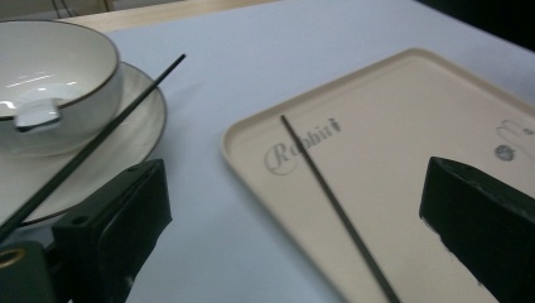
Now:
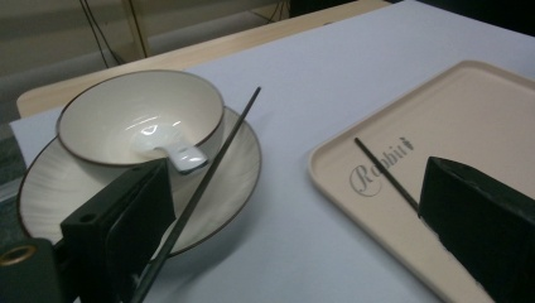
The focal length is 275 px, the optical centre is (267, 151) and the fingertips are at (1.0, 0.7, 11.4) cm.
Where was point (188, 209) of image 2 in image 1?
[62, 174]
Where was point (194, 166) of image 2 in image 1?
[41, 122]
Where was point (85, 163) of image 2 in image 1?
out of view
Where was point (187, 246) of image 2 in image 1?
[51, 213]
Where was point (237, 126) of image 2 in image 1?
[148, 92]
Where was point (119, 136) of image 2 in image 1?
out of view
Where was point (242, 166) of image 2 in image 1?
[149, 135]
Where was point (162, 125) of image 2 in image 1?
[55, 85]
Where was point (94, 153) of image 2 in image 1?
out of view
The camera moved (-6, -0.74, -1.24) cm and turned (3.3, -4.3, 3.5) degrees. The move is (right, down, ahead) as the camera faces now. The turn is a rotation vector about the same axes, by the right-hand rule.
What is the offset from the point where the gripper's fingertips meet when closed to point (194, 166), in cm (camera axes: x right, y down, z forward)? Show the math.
Same point in image 1: (41, 122)
Lens distortion: small
Without the rotation = (41, 122) rotated by (-3.3, 4.3, -3.5) degrees = (73, 152)
Shift in x = 73 - 194 = -121 px
Pixels from centre = 73 - 267 = -194 px
Depth = (focal length * move right - pixels from centre * move ahead) / shift = (275 * (-6) - (-194) * (-1.24)) / (-121) = (-1650 - 240.56) / (-121) = -1890.56 / (-121) = 15.6 cm
Right of the camera = (x - centre x) * depth / focal length = (194 - 267) * 15.6 / 275 = -4.1 cm
Down from the camera = (y - centre y) * depth / focal length = (166 - 151) * 15.6 / 275 = 0.9 cm
From the fingertips = (right, down, depth) - fingertips = (-4.1, 0.9, 15.6) - (1.0, 0.7, 11.4) = (-5.1, 0.2, 4.2) cm
Is that point where the fingertips would close? no
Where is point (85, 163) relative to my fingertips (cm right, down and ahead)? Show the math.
Same point in image 1: out of view, so can't triangulate
Estimated depth ~ 16.8 cm
Right of the camera ~ -11.3 cm
Down from the camera ~ 0.7 cm
From the fingertips = (right, down, depth) - fingertips = (-11.3, 0.7, 16.8) - (1.0, 0.7, 11.4) = (-12.3, 0.0, 5.4) cm
Is that point where the fingertips would close? no
